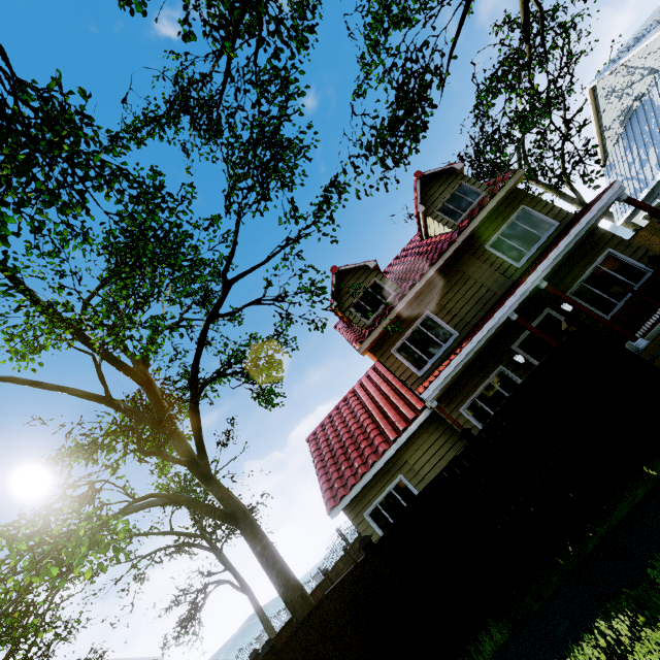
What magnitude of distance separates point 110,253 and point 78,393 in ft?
17.6

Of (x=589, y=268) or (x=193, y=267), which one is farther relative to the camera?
(x=193, y=267)

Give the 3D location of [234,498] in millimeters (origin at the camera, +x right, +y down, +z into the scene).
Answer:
(-3092, 5465, 10695)

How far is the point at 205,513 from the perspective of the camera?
10.4 m

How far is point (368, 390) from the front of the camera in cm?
1497

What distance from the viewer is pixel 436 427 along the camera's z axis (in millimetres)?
11664

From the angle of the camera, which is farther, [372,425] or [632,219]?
[632,219]

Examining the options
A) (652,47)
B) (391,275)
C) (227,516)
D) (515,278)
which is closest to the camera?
(227,516)

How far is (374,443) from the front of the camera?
12.1 m

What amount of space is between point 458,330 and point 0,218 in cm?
1280

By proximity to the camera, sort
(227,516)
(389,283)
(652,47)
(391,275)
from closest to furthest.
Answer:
(227,516) < (389,283) < (391,275) < (652,47)

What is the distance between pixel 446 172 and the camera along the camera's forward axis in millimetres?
13055

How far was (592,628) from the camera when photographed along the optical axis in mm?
3619

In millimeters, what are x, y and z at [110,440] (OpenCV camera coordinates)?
(-9235, 4672, 13906)

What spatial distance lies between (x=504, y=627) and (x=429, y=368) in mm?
7191

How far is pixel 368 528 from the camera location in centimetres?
1159

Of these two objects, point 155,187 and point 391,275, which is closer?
point 155,187

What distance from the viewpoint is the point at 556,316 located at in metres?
10.5

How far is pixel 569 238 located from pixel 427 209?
524 cm

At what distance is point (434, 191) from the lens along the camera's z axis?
42.7 feet

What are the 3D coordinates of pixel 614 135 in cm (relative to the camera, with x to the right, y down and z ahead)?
(1846, -1263, 2144)

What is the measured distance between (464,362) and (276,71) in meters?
8.47

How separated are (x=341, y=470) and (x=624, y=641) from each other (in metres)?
9.92
